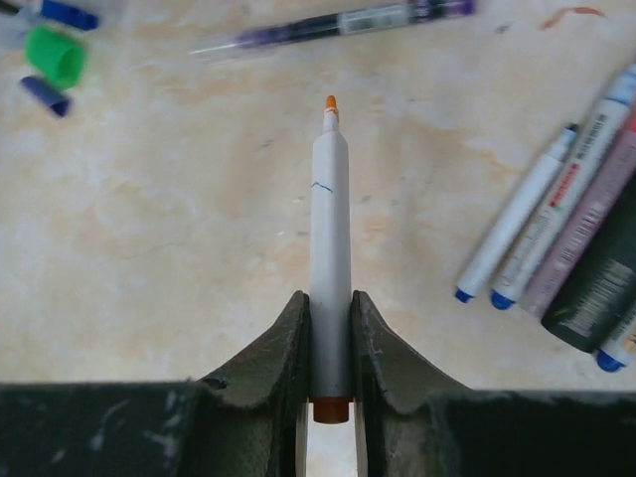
Q1. Measure how far the purple pen @ (342, 24) and the grey orange-tipped pen @ (331, 248) are from each other. [mm] No need to be exact. Digits only.
A1. 120

Q2. please estimate depth for the point at (183, 120)
[mm] No need to be exact. Digits only.
A2. 244

Q3. What distance separates the purple pen @ (342, 24) from the camera? [mm] No need to be exact. Digits only.
A3. 195

Q4. depth of the point at (500, 272)
[mm] No need to be exact. Digits only.
A4. 188

Q5. Give me the depth of the point at (499, 144). [mm] No need to be exact. Digits only.
A5. 182

